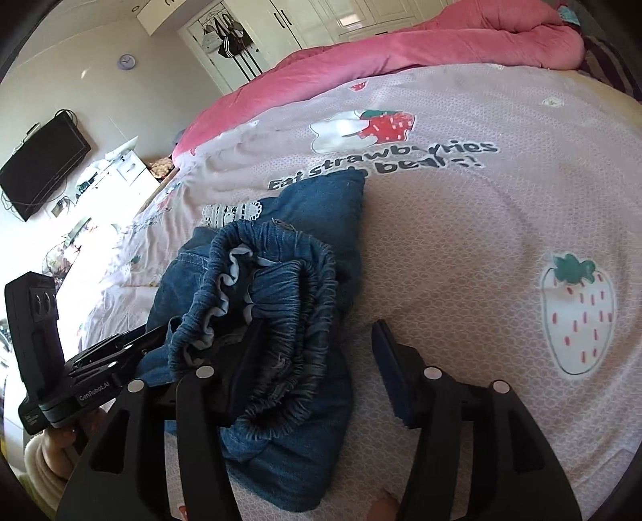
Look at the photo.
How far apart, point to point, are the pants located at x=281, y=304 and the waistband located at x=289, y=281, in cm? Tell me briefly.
1.1 centimetres or so.

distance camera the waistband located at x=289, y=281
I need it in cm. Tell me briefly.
Maybe 10.6 centimetres.

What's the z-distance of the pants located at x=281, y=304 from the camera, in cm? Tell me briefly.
Roughly 10.4 centimetres from the viewpoint.

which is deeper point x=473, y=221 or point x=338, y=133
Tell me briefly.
Point x=338, y=133, by depth.

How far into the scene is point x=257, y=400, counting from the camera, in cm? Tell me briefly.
8.4 centimetres, roughly.

